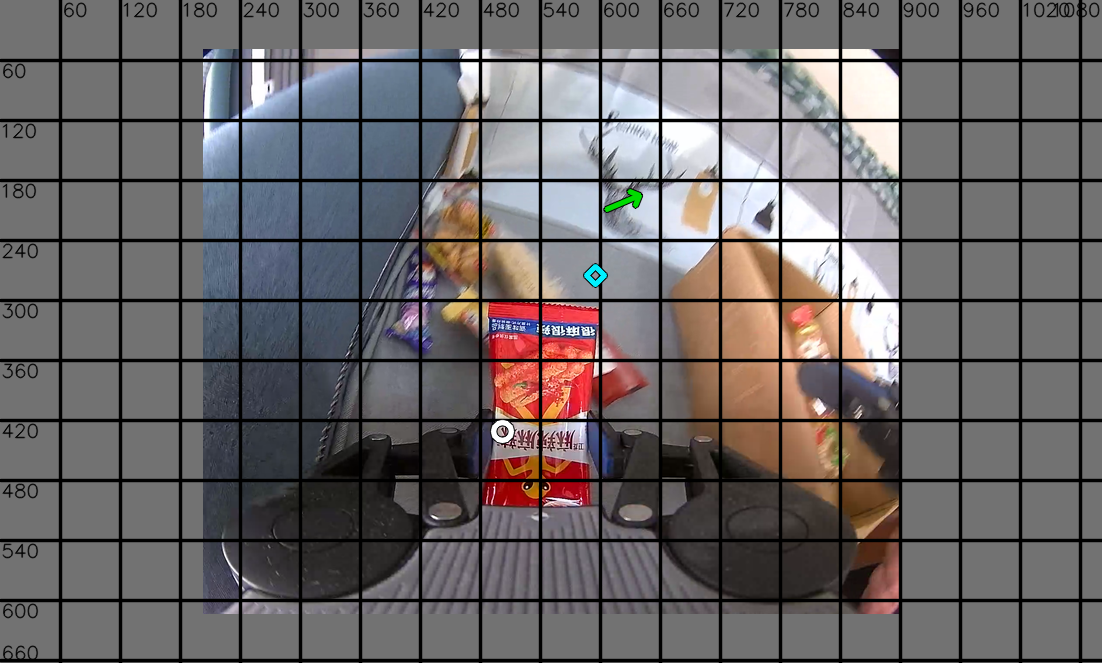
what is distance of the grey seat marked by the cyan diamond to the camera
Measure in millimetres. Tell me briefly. Close to 369 mm.
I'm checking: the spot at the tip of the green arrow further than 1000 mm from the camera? no
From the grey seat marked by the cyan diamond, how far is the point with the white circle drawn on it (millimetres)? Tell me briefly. That's roughly 264 mm.
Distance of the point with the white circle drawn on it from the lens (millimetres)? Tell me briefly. Depth: 147 mm.
